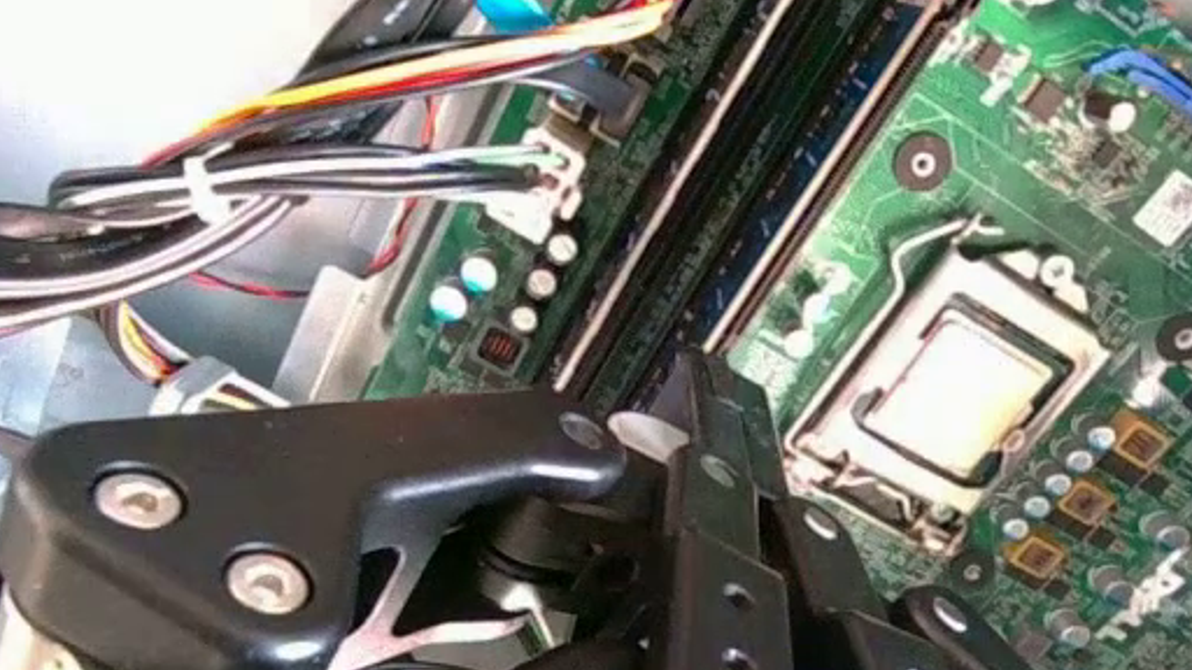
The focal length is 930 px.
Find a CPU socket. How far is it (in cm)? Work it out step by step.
Position in the image: (962, 373)
Edges: (843, 500), (1040, 290)
Span in the image = sqrt((1040 - 843)**2 + (500 - 290)**2) = 288 px
Actual span ~ 6.6 cm
Distance = focal length * actual span / span in the image = 930 * 6.6 / 288 = 21.3 cm
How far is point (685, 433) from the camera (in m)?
0.138
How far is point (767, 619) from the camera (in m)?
0.094
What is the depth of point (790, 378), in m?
0.216
